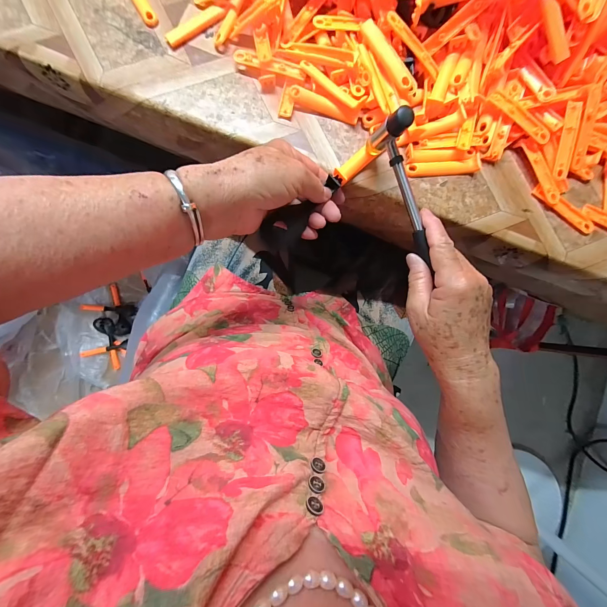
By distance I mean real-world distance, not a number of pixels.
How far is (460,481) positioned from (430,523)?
0.124m

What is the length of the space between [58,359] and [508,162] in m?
1.252

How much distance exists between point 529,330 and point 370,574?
1056 millimetres

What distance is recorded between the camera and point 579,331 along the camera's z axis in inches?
44.70

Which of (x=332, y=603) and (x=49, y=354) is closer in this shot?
(x=332, y=603)

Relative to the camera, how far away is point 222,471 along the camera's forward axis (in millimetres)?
173

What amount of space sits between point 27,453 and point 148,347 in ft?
0.920

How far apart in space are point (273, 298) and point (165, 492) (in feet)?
0.957

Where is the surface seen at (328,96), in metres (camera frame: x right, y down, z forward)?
(0.025, -0.214, 0.290)

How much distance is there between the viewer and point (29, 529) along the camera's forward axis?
0.116 m

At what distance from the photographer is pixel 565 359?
3.835 feet

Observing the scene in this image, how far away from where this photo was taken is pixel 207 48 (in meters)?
0.299

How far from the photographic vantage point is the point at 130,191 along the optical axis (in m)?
0.184

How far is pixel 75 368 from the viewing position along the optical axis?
0.895 m

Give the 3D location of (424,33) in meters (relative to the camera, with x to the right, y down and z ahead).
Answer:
(0.125, -0.279, 0.290)

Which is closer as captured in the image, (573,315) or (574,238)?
(574,238)

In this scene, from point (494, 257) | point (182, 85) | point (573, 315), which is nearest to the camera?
point (182, 85)

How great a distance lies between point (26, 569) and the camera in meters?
0.105

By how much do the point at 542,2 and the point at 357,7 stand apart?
17.2 centimetres

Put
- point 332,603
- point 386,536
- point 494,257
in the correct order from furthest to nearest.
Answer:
point 494,257 → point 386,536 → point 332,603

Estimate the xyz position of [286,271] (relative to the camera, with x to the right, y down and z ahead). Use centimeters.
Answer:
(-2.9, -5.7, 49.6)

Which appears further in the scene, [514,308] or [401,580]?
[514,308]

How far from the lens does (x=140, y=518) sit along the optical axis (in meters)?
0.141
